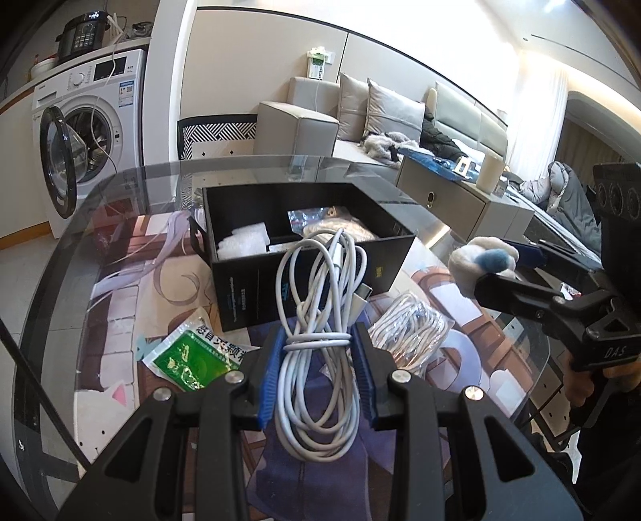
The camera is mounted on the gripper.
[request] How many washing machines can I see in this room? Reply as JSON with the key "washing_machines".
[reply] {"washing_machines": 1}
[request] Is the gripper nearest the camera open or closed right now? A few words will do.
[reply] Partly open
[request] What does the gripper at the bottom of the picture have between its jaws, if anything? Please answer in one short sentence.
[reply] It has a coiled bundle of white cable between its jaws.
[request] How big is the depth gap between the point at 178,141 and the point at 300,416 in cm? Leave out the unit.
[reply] 110.4
